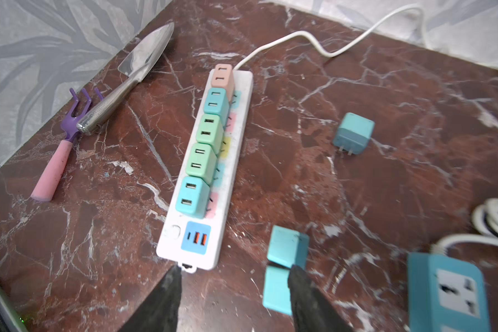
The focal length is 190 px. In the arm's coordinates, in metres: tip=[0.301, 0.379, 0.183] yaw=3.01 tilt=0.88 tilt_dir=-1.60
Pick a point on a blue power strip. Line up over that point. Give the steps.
Blue power strip: at (447, 300)
Where the gripper would land: (250, 262)
Offset right in the image ~ 0.205 m
Offset up in the image ~ -0.030 m
Image right, in the arm's axes = (cos(yaw), sin(yaw)) = (cos(3.01), sin(3.01)) = (-0.991, 0.131)
Image up, in the arm's axes = (-sin(yaw), cos(yaw)) = (-0.131, -0.991)
Move = offset right * image right + offset up * image up = 0.205 * (-0.991, 0.131) + (-0.030) * (-0.131, -0.991) = (-0.199, 0.057) m
New position = tip + move = (0.301, 0.379) + (-0.199, 0.057) = (0.102, 0.436) m
Length of the move = sqrt((-0.199)**2 + 0.057**2) = 0.207 m
Lined up already (within 0.02 m)? 0.207 >= 0.02, so no
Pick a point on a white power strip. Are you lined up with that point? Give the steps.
White power strip: at (191, 261)
Where the gripper would land: (250, 262)
Offset right in the image ~ -0.073 m
Offset up in the image ~ 0.001 m
Image right, in the arm's axes = (cos(yaw), sin(yaw)) = (cos(3.01), sin(3.01)) = (-0.991, 0.131)
Image up, in the arm's axes = (-sin(yaw), cos(yaw)) = (-0.131, -0.991)
Move = offset right * image right + offset up * image up = -0.073 * (-0.991, 0.131) + 0.001 * (-0.131, -0.991) = (0.072, -0.011) m
New position = tip + move = (0.301, 0.379) + (0.072, -0.011) = (0.373, 0.368) m
Length of the move = sqrt(0.072**2 + (-0.011)**2) = 0.073 m
Lined up (within 0.02 m)? 0.073 >= 0.02, so no
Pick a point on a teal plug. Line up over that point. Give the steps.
Teal plug: at (355, 130)
Where the gripper would land: (250, 262)
Offset right in the image ~ 0.161 m
Offset up in the image ~ 0.165 m
Image right, in the arm's axes = (cos(yaw), sin(yaw)) = (cos(3.01), sin(3.01)) = (-0.991, 0.131)
Image up, in the arm's axes = (-sin(yaw), cos(yaw)) = (-0.131, -0.991)
Move = offset right * image right + offset up * image up = 0.161 * (-0.991, 0.131) + 0.165 * (-0.131, -0.991) = (-0.181, -0.142) m
New position = tip + move = (0.301, 0.379) + (-0.181, -0.142) = (0.120, 0.237) m
Length of the move = sqrt((-0.181)**2 + (-0.142)**2) = 0.230 m
Lined up already (within 0.02 m)? 0.230 >= 0.02, so no
